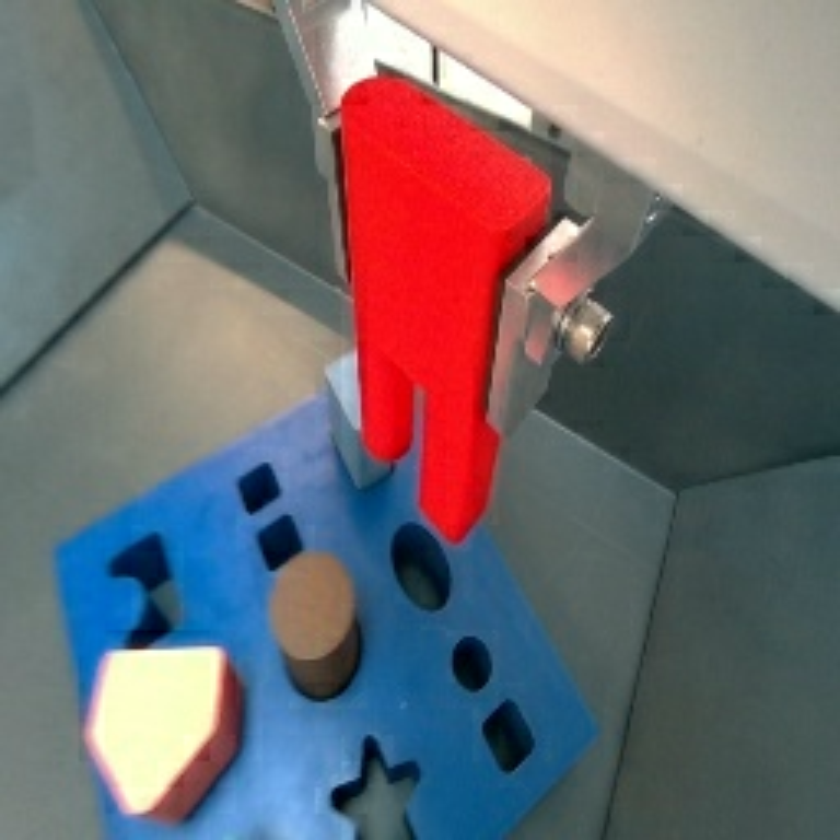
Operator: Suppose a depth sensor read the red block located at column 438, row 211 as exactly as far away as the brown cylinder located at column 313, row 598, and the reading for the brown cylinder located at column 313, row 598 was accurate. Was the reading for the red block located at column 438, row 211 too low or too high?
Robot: too high
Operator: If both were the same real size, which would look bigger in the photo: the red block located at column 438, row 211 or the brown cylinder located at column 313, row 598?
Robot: the red block
